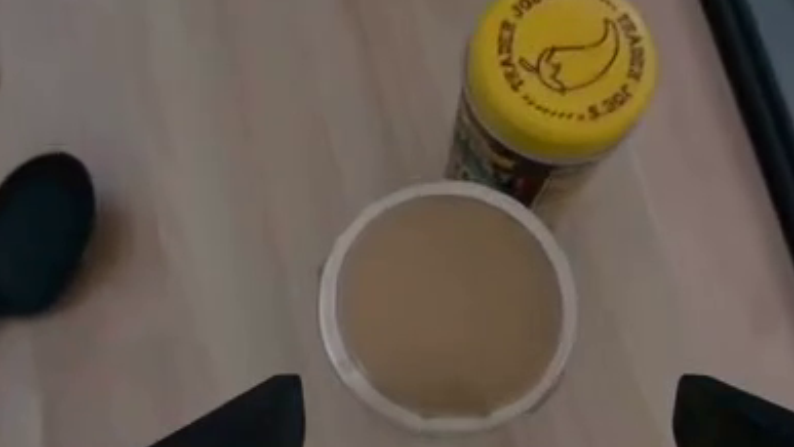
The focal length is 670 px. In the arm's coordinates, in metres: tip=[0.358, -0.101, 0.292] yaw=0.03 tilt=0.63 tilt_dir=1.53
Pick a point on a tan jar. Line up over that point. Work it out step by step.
Tan jar: at (446, 306)
Spot straight below the gripper: (465, 418)
Gap right in the image ≈ -0.003 m
Gap up in the image ≈ 0.026 m
Image right, in the arm's axes = (cos(yaw), sin(yaw)) = (cos(0.03), sin(0.03)) = (1.000, 0.030)
Image up, in the arm's axes = (-sin(yaw), cos(yaw)) = (-0.030, 1.000)
Move = gap right * image right + gap up * image up = -0.003 * (1.000, 0.030) + 0.026 * (-0.030, 1.000) = (-0.004, 0.026) m
Goal = tip + move = (0.358, -0.101) + (-0.004, 0.026) = (0.354, -0.075) m
Length of the move = sqrt((-0.004)^2 + 0.026^2) = 0.026 m
Lined up already (within 0.02 m)? 0.026 >= 0.02, so no
